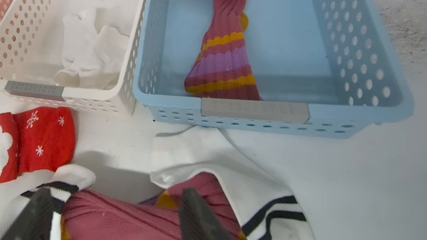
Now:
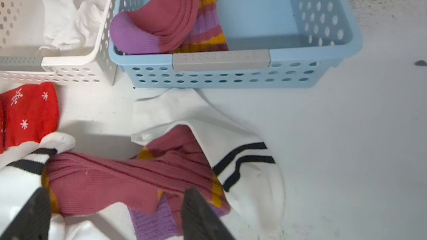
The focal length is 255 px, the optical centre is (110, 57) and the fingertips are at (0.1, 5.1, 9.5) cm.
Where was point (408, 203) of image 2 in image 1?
out of view
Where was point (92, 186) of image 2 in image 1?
[109, 229]
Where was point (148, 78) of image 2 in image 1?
[170, 114]
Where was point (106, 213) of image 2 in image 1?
out of view
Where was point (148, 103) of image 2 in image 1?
[169, 140]
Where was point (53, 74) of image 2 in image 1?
[71, 101]
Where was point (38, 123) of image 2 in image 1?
[53, 150]
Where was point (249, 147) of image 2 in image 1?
[278, 201]
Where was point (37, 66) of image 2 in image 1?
[57, 96]
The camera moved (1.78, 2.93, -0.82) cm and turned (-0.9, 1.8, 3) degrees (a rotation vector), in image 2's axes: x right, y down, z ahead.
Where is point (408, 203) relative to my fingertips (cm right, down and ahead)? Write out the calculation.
In image 1: out of view, so can't triangulate
Estimated depth ≈ 20.4 cm
Right of the camera ≈ 23.9 cm
Down from the camera ≈ 11.0 cm
From the fingertips = (right, down, depth) - fingertips = (23.9, 11.0, 20.4) - (0.1, 5.1, 9.5) = (23.8, 5.9, 10.9) cm
Between the fingers? no
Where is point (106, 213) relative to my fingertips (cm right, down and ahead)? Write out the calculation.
In image 1: out of view, so can't triangulate
Estimated depth ≈ 26.5 cm
Right of the camera ≈ -0.5 cm
Down from the camera ≈ 15.2 cm
From the fingertips = (right, down, depth) - fingertips = (-0.5, 15.2, 26.5) - (0.1, 5.1, 9.5) = (-0.6, 10.1, 17.0) cm
Between the fingers? no
